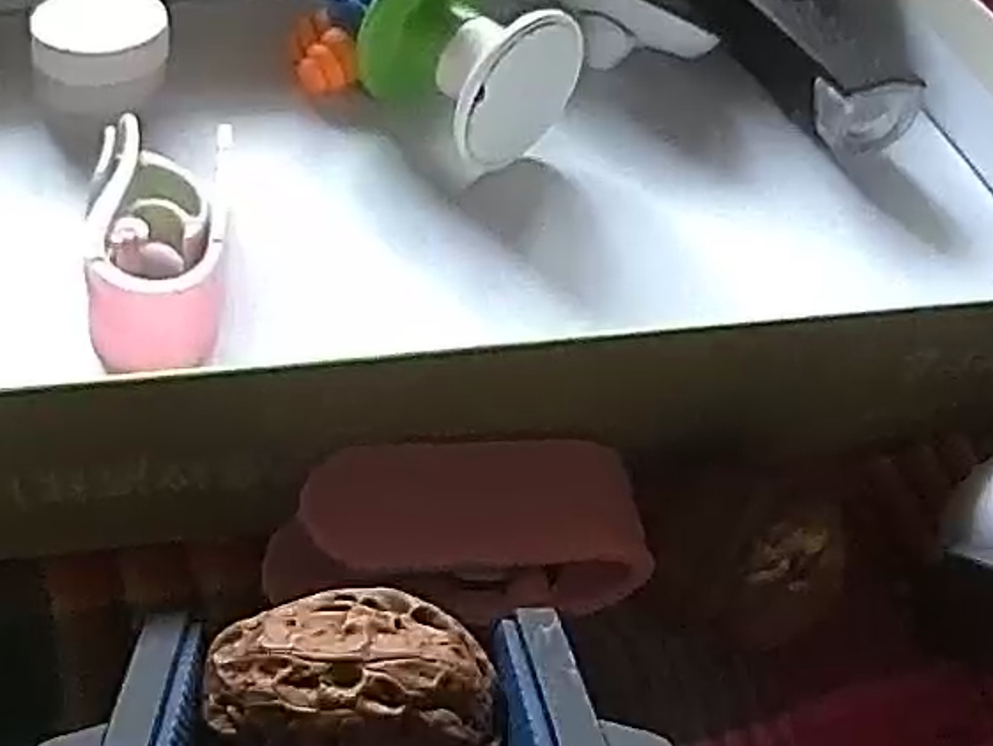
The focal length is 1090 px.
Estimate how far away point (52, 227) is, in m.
0.186
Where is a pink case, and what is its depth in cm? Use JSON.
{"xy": [466, 536], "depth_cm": 12.9}
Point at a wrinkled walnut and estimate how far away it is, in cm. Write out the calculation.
Location: (351, 722)
Opposite edges: (212, 743), (495, 703)
Size in pixels = √((495 - 212)² + (743 - 703)²) = 286 px
Real size ≈ 2.8 cm
Depth = focal length · real size / size in pixels = 1090 · 2.8 / 286 = 10.7 cm
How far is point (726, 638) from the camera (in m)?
0.134
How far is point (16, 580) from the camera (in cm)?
14.2
